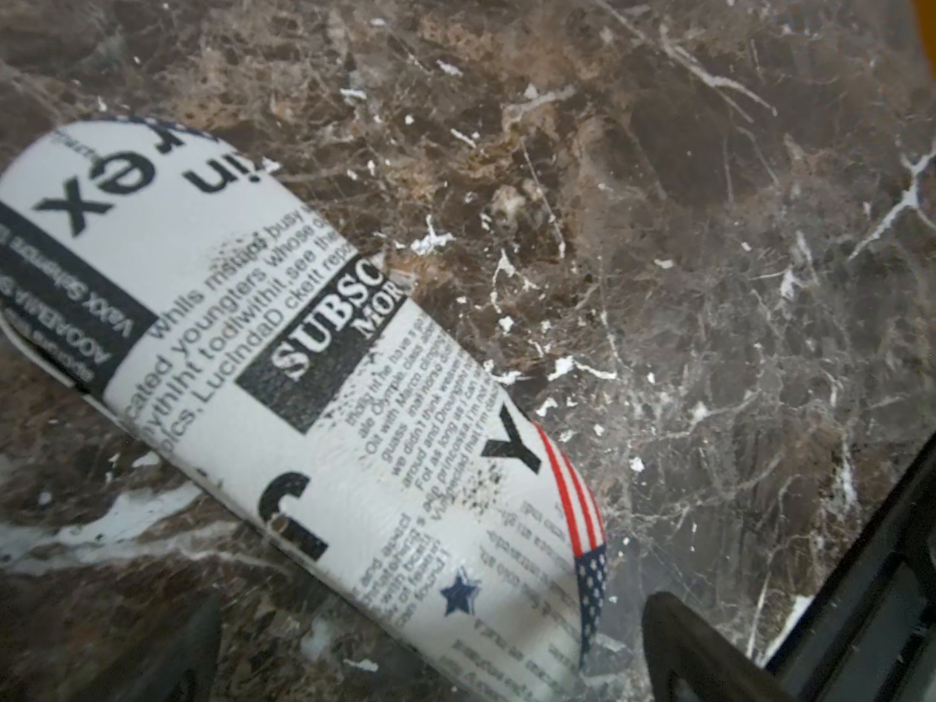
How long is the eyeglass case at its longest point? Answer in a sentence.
Tip to tip, the eyeglass case measures about 15.3 cm.

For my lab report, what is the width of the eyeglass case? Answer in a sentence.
The real-world width of the eyeglass case is close to 5.7 cm.

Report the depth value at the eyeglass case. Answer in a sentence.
The eyeglass case is at a depth of 8.1 cm.

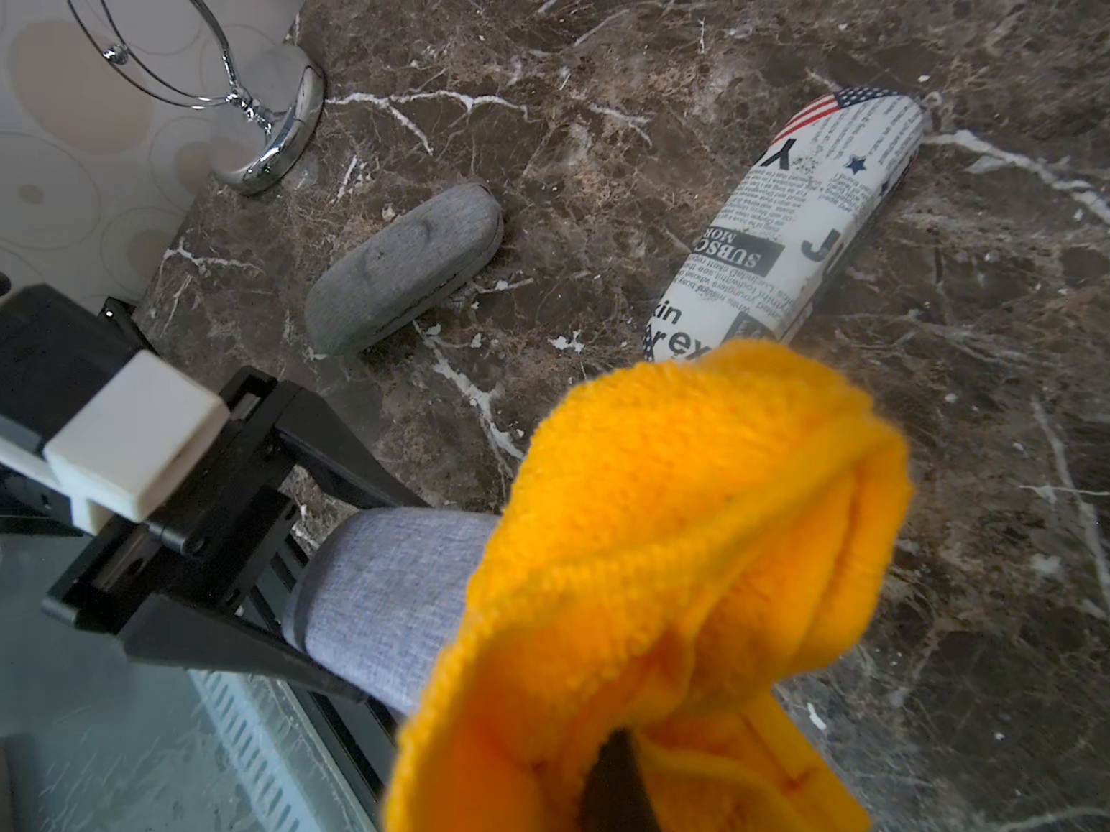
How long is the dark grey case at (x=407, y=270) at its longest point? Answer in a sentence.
Tip to tip, the dark grey case at (x=407, y=270) measures about 16.6 cm.

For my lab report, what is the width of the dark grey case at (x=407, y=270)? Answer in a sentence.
The real-world width of the dark grey case at (x=407, y=270) is close to 6.2 cm.

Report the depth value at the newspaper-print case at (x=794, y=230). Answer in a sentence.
The newspaper-print case at (x=794, y=230) is at a depth of 21.6 cm.

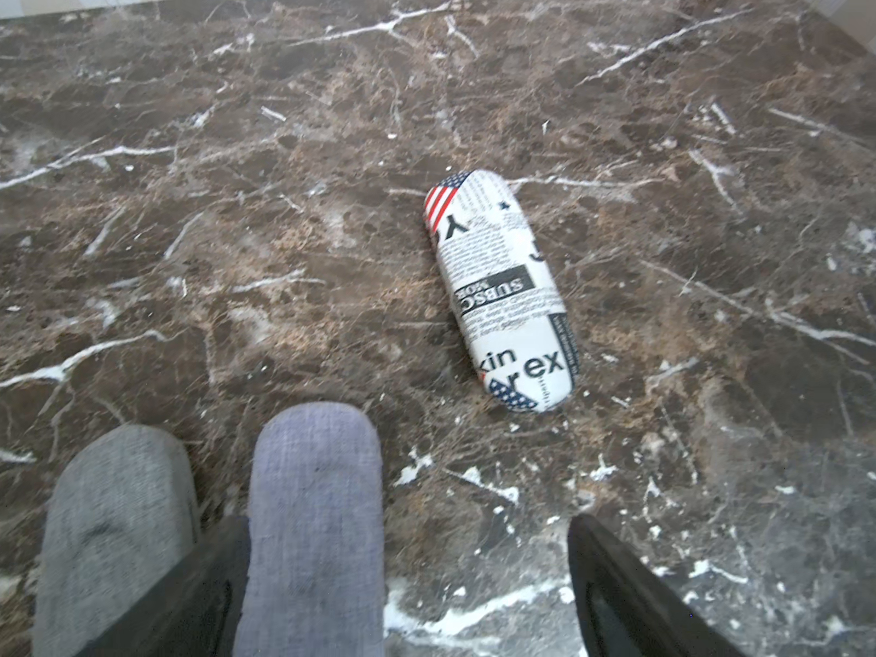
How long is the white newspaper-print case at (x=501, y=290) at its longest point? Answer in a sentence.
Tip to tip, the white newspaper-print case at (x=501, y=290) measures about 15.6 cm.

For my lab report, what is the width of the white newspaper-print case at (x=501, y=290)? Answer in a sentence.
The real-world width of the white newspaper-print case at (x=501, y=290) is close to 6.1 cm.

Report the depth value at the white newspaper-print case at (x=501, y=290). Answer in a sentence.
The white newspaper-print case at (x=501, y=290) is at a depth of 21.5 cm.

